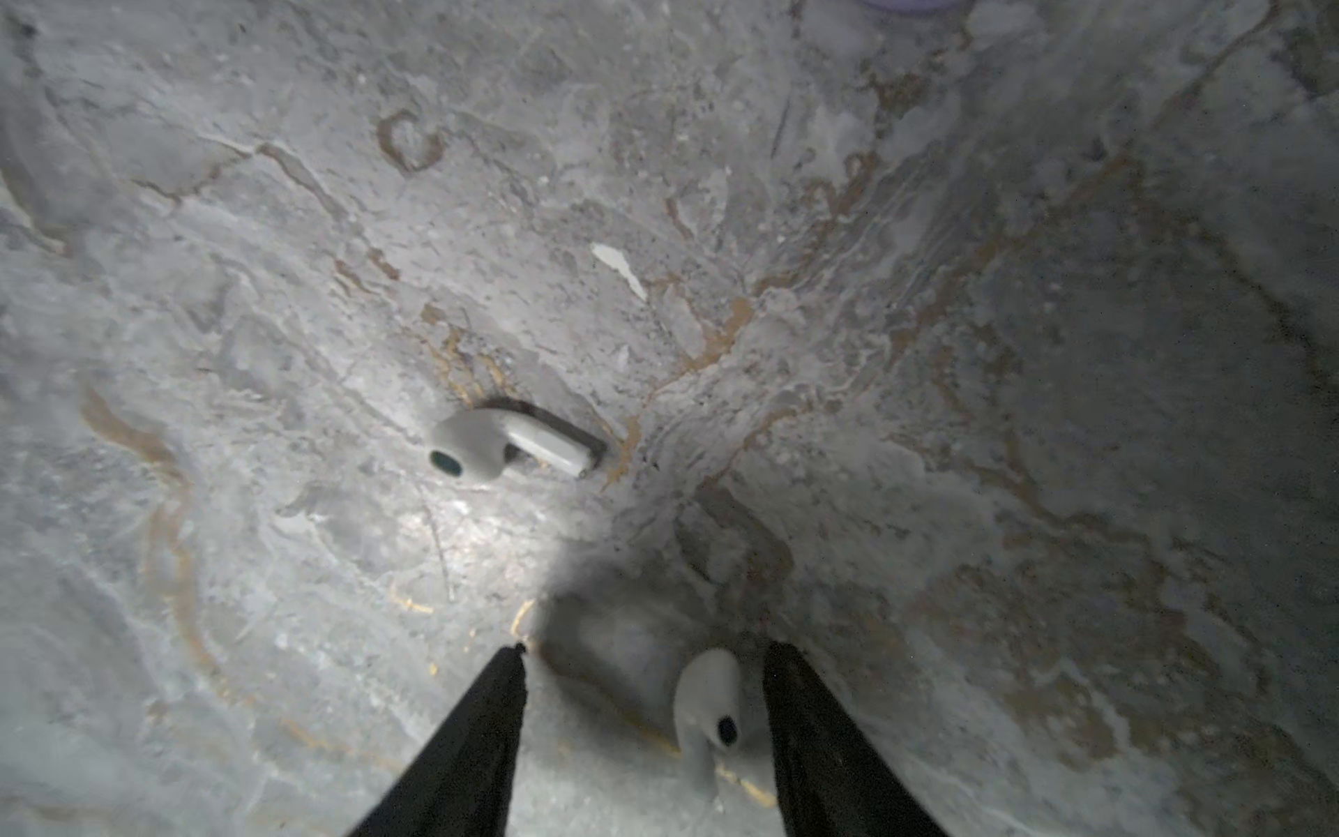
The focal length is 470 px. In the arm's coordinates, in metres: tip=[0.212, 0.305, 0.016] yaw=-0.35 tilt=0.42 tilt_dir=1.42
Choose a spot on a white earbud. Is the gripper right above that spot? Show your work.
White earbud: at (706, 695)
Where the gripper would land: (644, 649)
Offset right in the image ≈ 0.013 m
Offset up in the image ≈ -0.009 m
Image right, in the arm's axes = (cos(yaw), sin(yaw)) = (cos(-0.35), sin(-0.35)) = (0.939, -0.343)
Image up, in the arm's axes = (-sin(yaw), cos(yaw)) = (0.343, 0.939)
Move = offset right × image right + offset up × image up = 0.013 × (0.939, -0.343) + (-0.009) × (0.343, 0.939) = (0.009, -0.013) m
New position = tip + move = (0.212, 0.305) + (0.009, -0.013) = (0.221, 0.292) m
Distance to move = √(0.009² + (-0.013)²) = 0.016 m
Lined up (within 0.02 m)? 0.016 < 0.02, so yes
